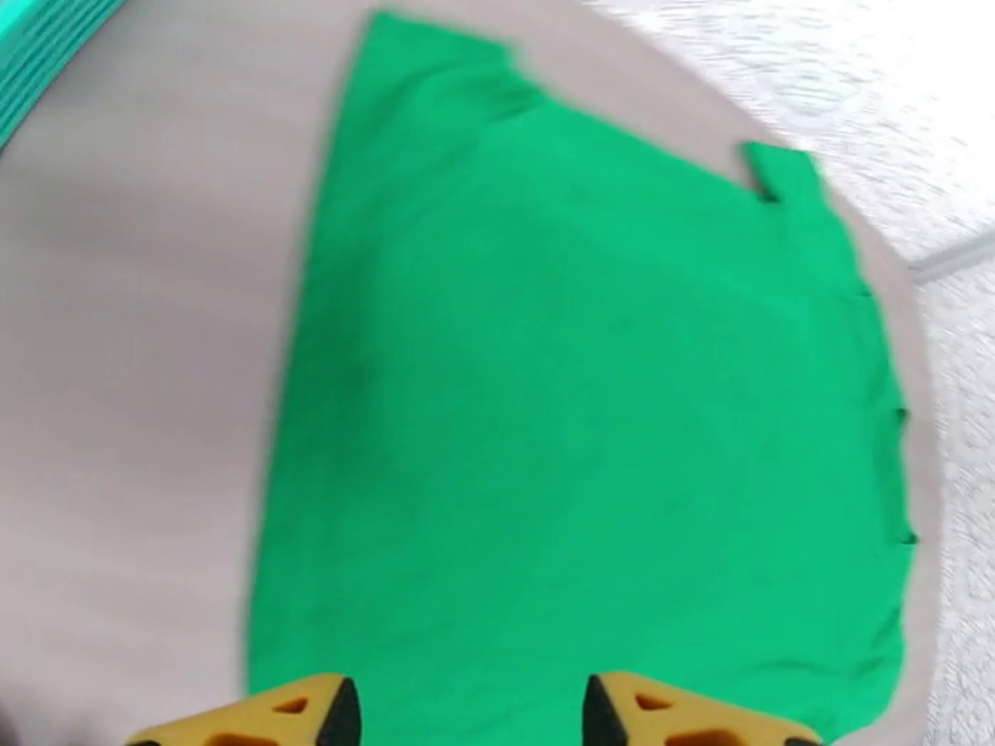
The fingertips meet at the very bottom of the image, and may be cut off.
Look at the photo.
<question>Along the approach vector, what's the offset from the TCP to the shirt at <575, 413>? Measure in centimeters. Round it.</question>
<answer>roughly 21 centimetres</answer>
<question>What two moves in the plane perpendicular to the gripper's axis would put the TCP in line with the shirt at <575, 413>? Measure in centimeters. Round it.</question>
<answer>right: 6 centimetres, down: 5 centimetres</answer>
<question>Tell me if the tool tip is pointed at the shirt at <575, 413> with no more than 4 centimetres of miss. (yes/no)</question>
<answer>no</answer>
